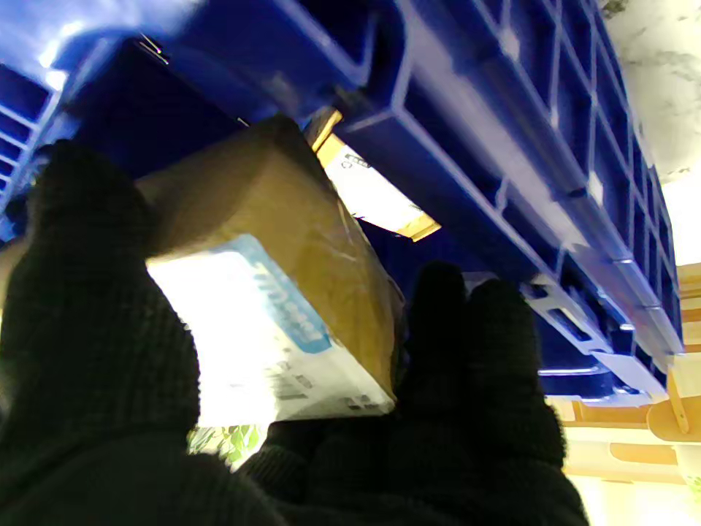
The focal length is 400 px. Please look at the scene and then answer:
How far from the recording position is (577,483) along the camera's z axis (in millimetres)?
477

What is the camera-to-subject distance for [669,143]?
0.244 meters

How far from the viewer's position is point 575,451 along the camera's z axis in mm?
501

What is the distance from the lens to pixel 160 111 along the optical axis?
21.8 centimetres

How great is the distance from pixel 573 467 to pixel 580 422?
0.198 feet

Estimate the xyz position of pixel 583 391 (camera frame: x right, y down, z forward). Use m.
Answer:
(0.121, 0.067, 0.209)

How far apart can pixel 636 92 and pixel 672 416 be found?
441 mm

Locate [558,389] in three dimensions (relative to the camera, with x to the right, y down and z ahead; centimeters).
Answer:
(11.3, 6.9, 21.8)

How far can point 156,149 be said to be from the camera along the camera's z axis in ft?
0.698

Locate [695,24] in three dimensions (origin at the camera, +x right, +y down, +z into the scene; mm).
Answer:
(152, -105, 183)

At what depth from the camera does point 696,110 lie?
222 mm

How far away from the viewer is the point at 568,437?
515mm

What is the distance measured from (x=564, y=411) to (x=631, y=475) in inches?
3.95

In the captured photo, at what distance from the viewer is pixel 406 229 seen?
29.7 cm

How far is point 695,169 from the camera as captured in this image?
0.260m
